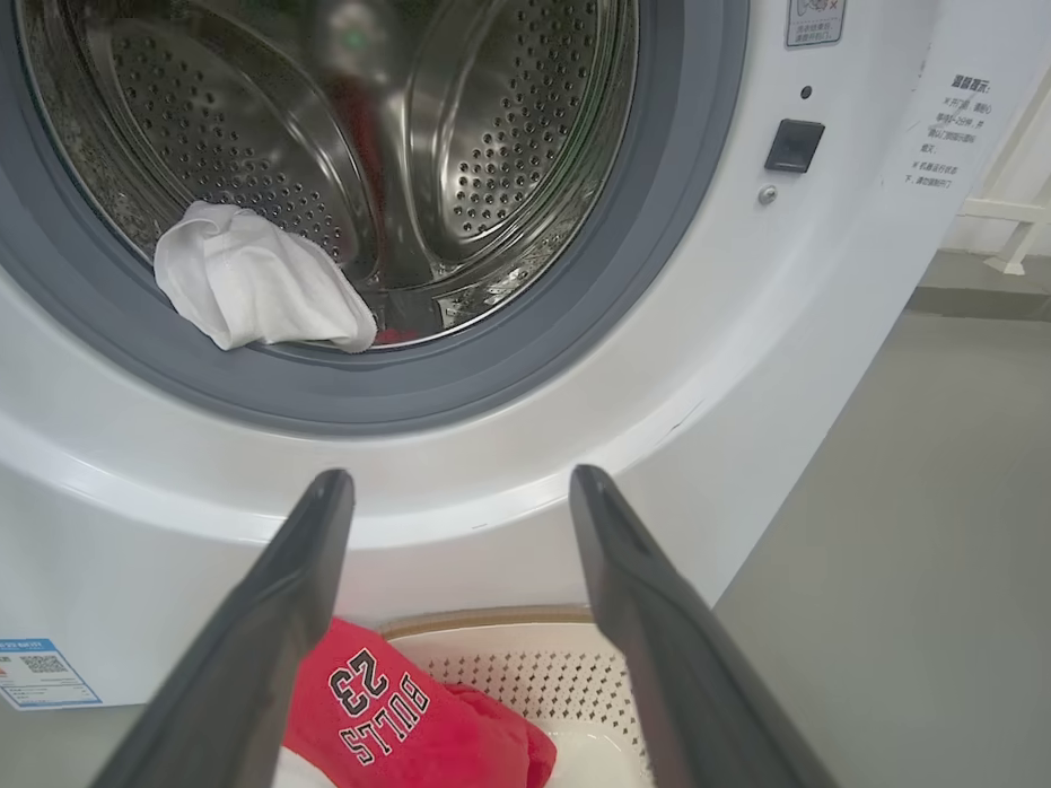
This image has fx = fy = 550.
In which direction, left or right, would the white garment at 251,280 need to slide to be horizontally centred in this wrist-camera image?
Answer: right
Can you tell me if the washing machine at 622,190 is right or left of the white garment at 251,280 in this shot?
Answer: right
